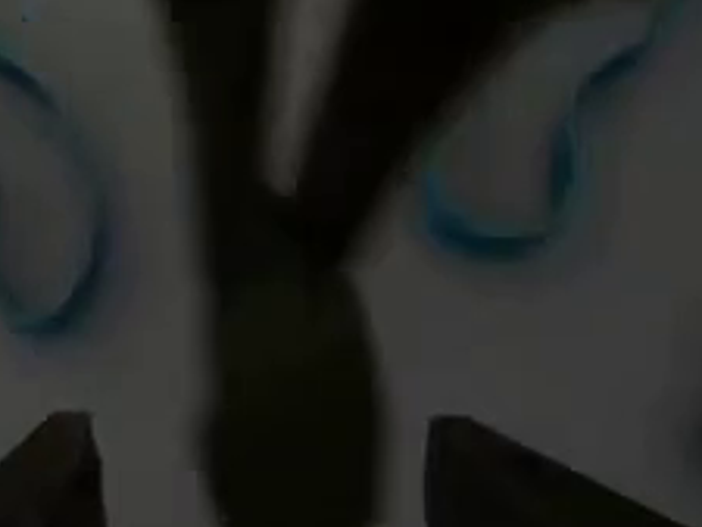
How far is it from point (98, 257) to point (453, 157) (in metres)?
0.11

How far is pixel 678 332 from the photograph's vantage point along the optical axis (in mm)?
284

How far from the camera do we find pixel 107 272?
28.1 cm

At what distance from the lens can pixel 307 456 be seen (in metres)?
0.14

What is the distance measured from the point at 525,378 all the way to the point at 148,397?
101 millimetres

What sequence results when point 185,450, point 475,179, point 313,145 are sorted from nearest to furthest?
1. point 313,145
2. point 185,450
3. point 475,179

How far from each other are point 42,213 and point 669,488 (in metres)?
0.18

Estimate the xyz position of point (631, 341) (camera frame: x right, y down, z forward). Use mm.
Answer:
(73, 21, 283)

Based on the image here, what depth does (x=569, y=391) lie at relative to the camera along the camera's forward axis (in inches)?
10.91

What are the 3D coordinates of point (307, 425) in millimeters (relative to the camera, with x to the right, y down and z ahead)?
(-7, 23, 144)

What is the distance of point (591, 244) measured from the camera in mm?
293

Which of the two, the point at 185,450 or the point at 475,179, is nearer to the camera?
the point at 185,450

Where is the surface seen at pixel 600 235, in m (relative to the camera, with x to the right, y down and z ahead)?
(0.067, -0.007, 0.294)

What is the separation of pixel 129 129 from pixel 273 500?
17.8 cm

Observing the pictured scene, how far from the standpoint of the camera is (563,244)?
29.2 cm

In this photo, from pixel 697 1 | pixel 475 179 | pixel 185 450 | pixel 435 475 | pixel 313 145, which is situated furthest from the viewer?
pixel 697 1

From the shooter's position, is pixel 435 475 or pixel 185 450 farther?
pixel 185 450

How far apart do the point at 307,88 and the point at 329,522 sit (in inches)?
7.00

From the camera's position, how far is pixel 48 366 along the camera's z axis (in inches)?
10.65

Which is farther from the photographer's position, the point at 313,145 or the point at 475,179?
the point at 475,179

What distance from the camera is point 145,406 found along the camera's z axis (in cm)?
26.8

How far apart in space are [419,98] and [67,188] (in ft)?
0.59

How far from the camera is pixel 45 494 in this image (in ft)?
0.26
